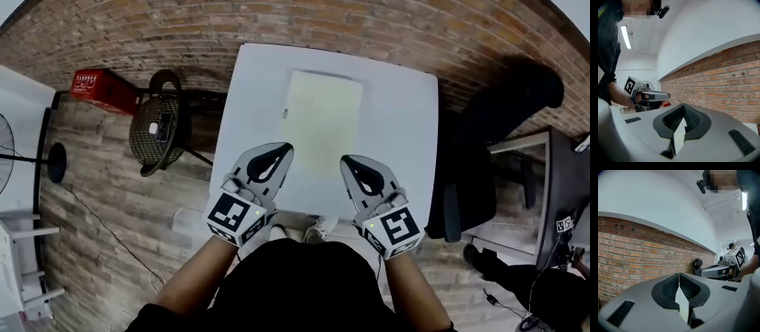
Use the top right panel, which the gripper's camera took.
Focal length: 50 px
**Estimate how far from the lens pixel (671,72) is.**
1.044 m.

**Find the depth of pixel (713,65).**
0.406 m.

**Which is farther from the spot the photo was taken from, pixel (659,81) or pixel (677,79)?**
Pixel (659,81).

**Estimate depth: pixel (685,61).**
0.551 m.

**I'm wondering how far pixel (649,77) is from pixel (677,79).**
2.314 m.

